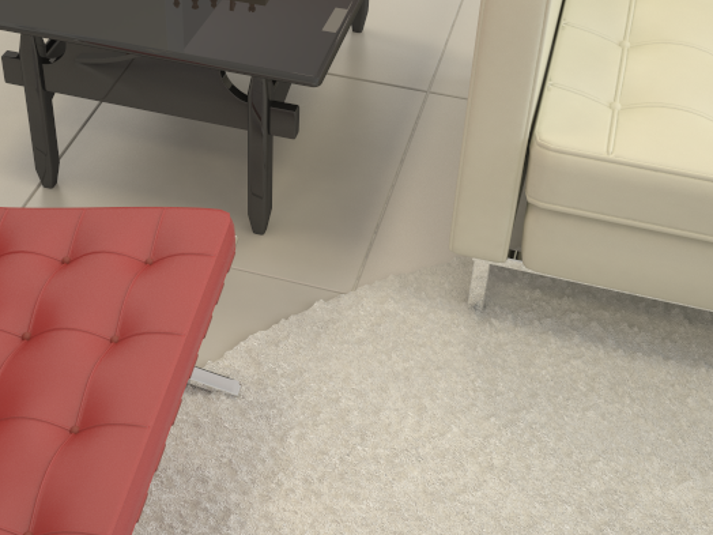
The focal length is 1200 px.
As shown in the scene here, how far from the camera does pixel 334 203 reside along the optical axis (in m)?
2.47

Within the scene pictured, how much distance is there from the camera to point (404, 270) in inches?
91.7

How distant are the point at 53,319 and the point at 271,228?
78 cm

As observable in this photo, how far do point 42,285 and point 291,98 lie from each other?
3.66 ft

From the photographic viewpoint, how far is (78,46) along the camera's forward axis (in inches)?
86.0

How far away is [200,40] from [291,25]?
17 centimetres

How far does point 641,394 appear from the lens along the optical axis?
6.98ft

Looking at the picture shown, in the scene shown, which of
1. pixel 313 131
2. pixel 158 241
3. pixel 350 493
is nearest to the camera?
pixel 158 241

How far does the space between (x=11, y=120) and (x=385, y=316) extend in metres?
0.99

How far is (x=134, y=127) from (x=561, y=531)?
1272mm

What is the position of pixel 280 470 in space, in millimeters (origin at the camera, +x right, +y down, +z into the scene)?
(-123, 322, 1966)

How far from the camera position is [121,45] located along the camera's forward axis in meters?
2.10

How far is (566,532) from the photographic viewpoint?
6.29 ft

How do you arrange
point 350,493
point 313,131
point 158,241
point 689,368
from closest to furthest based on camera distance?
1. point 158,241
2. point 350,493
3. point 689,368
4. point 313,131

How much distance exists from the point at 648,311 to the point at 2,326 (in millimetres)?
1192

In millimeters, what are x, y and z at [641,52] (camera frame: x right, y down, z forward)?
(495, -376, 2132)

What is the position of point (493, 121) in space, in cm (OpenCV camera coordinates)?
(22, -23, 192)

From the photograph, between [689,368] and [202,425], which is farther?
[689,368]

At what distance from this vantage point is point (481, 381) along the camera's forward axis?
83.4 inches

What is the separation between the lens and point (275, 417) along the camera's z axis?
204 cm

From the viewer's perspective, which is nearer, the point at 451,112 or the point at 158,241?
the point at 158,241

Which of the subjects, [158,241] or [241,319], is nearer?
[158,241]

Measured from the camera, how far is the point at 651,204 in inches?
76.0
